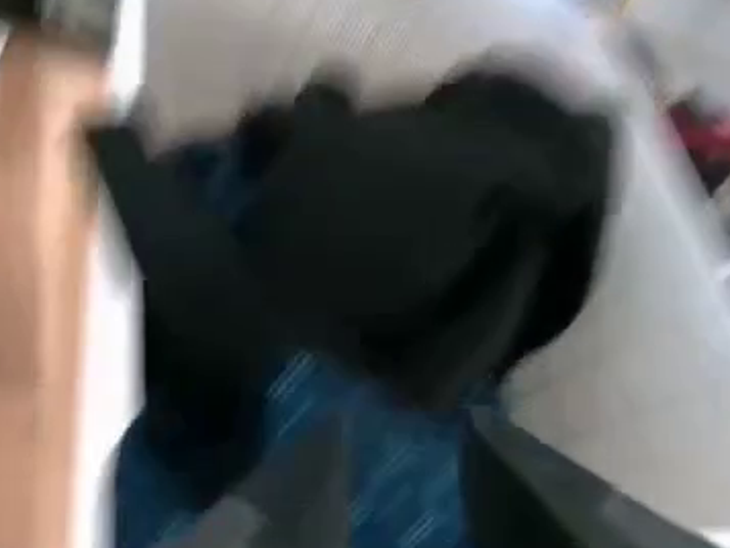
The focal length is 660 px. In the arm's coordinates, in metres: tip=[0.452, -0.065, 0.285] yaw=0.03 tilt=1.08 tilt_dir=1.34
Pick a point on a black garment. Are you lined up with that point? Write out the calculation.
Black garment: pixel (430, 221)
Spot straight below the gripper: below the picture
Gap right in the picture ≈ 0.050 m
Gap up in the picture ≈ 0.120 m
Picture right, in the arm's axes = (cos(yaw), sin(yaw)) = (cos(0.03), sin(0.03)) = (1.000, 0.030)
Picture up, in the arm's axes = (-sin(yaw), cos(yaw)) = (-0.030, 1.000)
Move = gap right × picture right + gap up × picture up = 0.050 × (1.000, 0.030) + 0.120 × (-0.030, 1.000) = (0.046, 0.121) m
Target = tip + move = (0.452, -0.065) + (0.046, 0.121) = (0.498, 0.056) m
Distance to move = √(0.046² + 0.121²) = 0.129 m
Lined up (within 0.02 m)? 0.129 ≥ 0.02, so no
